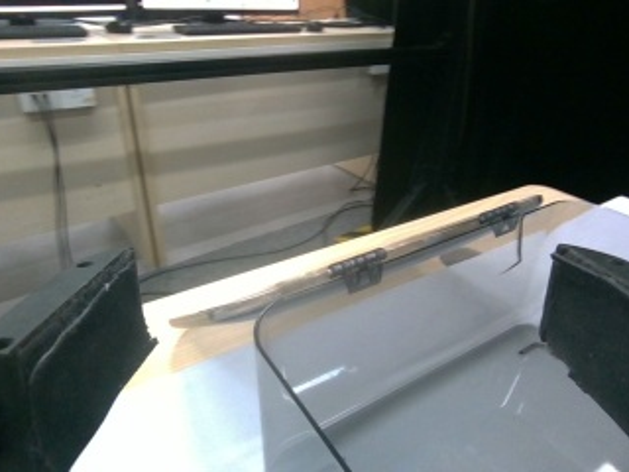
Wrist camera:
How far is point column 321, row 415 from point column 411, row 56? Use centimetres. 116.2 centimetres
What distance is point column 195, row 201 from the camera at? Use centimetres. 193.7 centimetres
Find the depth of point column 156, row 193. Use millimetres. 1376 millimetres
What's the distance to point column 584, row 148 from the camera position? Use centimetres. 114.4 centimetres
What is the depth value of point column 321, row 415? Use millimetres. 232 millimetres
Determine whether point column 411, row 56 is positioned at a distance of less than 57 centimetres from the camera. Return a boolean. false
